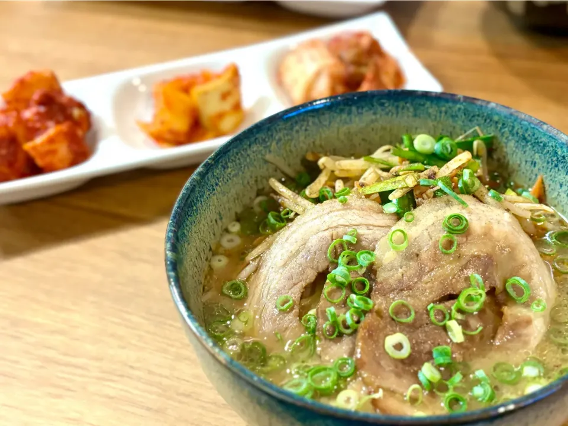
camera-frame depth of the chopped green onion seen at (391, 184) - 29.3 centimeters.
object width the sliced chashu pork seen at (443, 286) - 6.2 centimeters.
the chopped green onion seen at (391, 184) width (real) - 0.4 centimeters.
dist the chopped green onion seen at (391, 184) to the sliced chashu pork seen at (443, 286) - 4.7 centimeters.
